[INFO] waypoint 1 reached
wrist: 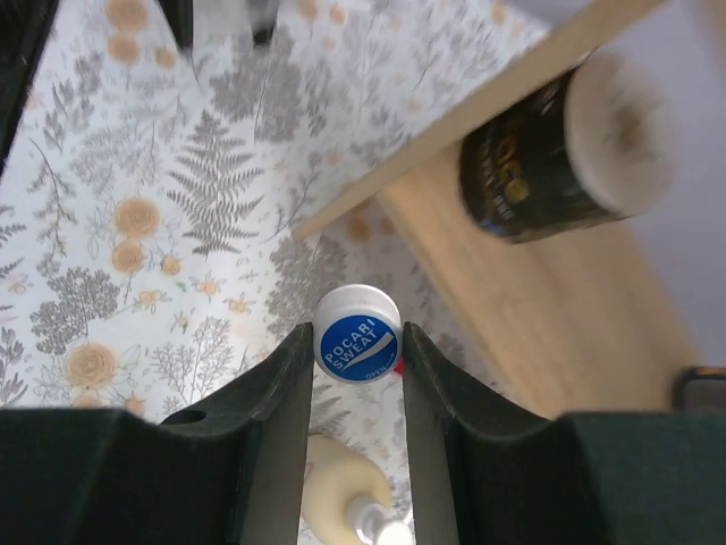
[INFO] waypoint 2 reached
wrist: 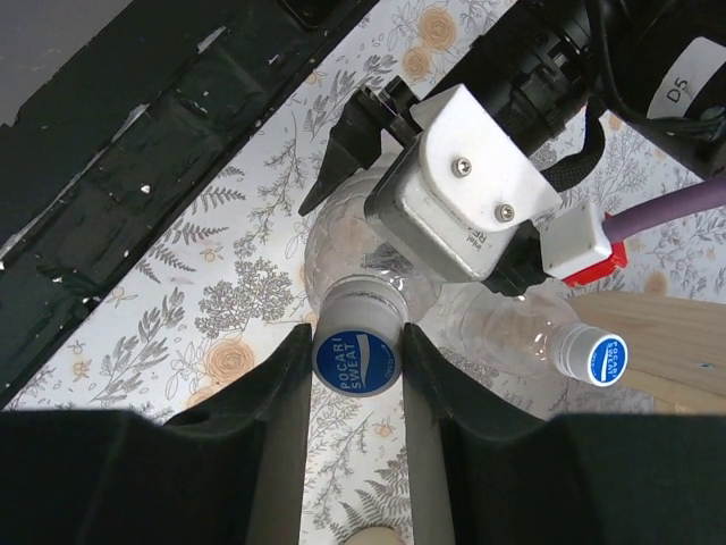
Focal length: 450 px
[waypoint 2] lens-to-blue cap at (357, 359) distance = 13.6 cm
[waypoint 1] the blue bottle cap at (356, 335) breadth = 2.8 cm
